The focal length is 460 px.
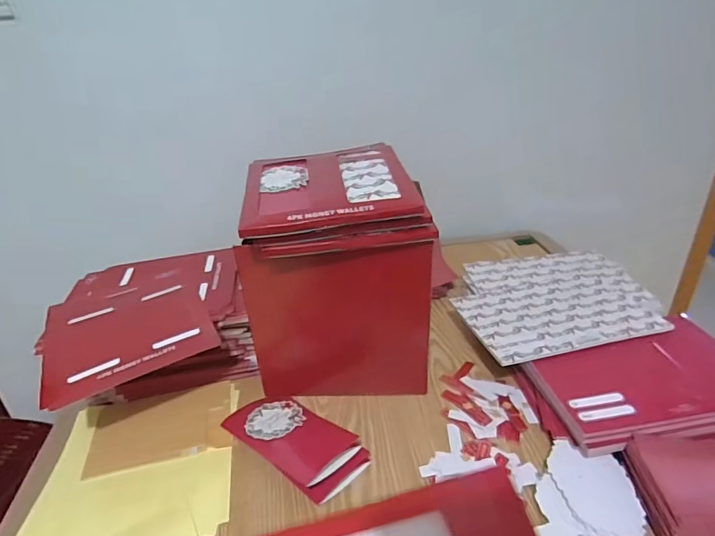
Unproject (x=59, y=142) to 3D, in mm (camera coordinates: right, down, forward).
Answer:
(-555, -234, 851)

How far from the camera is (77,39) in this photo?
771mm

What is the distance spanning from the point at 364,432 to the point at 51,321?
439 millimetres

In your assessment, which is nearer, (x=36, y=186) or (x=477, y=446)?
(x=477, y=446)

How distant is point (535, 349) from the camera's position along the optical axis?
581 millimetres

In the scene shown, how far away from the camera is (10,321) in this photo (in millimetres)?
918

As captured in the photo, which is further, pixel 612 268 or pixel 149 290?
pixel 612 268

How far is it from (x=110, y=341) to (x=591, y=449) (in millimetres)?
569

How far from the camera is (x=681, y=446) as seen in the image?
47.2 centimetres

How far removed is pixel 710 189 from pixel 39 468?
4.597ft

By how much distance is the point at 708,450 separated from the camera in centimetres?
46.8

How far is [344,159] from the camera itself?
574 millimetres

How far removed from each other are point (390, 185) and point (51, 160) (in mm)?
718

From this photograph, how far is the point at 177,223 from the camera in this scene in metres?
1.034

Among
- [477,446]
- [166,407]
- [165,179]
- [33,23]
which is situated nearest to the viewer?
[477,446]

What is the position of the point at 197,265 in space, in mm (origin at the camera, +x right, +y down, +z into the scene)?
(-252, -3, 722)

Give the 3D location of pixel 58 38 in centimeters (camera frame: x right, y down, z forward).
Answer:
(-48.7, -37.5, 74.5)

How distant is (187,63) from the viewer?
989mm

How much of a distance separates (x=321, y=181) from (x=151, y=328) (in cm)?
29.3

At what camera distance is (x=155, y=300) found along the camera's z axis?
0.643 m

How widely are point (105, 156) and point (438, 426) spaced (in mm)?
801

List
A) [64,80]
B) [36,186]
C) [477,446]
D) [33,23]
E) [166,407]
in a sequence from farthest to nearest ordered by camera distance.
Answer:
[36,186] → [64,80] → [33,23] → [166,407] → [477,446]

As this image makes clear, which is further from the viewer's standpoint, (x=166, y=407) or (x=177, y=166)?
(x=177, y=166)
